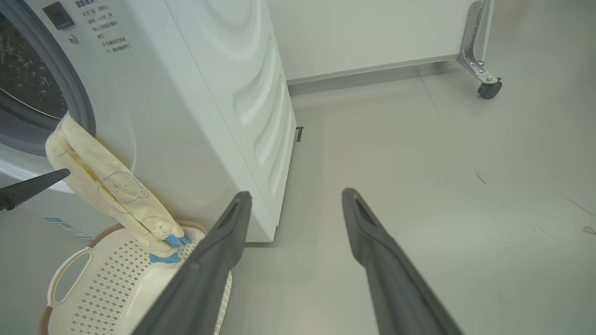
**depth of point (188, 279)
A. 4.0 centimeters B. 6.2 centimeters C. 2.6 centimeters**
B

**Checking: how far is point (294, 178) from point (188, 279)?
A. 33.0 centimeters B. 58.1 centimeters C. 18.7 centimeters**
B

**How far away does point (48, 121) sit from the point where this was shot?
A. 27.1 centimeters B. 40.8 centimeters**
B

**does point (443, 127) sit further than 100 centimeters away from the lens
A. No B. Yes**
A

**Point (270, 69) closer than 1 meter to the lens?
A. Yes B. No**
A

